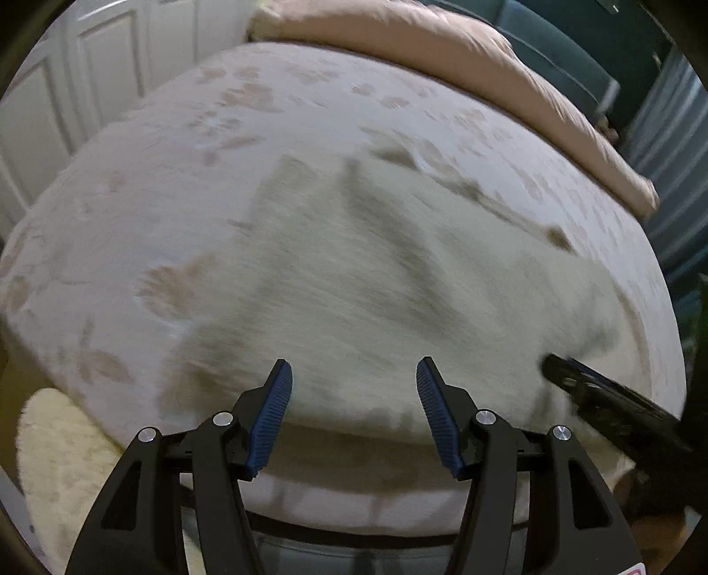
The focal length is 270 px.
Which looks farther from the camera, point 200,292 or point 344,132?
point 344,132

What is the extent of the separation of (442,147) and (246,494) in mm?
441

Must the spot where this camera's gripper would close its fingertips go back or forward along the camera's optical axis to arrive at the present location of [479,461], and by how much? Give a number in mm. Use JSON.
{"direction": "back", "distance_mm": 76}

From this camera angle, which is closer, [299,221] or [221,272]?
[221,272]

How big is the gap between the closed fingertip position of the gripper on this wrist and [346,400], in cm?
4.2

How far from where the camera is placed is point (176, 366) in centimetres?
14.1

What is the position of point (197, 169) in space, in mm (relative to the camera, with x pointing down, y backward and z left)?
(-124, -214, 154)

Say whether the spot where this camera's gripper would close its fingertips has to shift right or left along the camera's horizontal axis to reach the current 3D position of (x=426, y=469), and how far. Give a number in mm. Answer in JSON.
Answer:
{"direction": "right", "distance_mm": 47}

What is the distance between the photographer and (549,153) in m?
0.526

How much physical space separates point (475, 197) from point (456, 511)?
0.322 meters

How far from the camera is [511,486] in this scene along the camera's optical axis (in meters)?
0.043

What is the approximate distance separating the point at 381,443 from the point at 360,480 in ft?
0.090

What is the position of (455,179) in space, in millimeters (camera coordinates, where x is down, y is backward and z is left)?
(-146, -305, -126)

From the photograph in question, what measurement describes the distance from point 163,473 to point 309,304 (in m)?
0.141

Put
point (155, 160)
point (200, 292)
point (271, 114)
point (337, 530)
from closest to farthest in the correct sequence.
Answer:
point (337, 530), point (200, 292), point (155, 160), point (271, 114)

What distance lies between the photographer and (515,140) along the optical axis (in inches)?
18.45

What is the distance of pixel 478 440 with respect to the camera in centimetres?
6.4

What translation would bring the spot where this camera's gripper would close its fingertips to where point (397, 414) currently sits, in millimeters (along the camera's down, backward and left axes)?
(41, -33, -27)

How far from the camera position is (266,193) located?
0.219m

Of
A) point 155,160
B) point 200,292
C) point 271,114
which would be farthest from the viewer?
point 271,114

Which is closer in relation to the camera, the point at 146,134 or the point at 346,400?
the point at 346,400

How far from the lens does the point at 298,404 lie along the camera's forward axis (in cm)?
15.3

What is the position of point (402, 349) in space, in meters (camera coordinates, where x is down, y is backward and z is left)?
(0.036, -0.180, -0.031)

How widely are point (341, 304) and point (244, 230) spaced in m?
0.096

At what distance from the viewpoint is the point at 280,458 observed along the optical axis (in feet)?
0.450

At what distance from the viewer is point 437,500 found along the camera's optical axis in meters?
0.143

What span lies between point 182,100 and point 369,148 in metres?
0.300
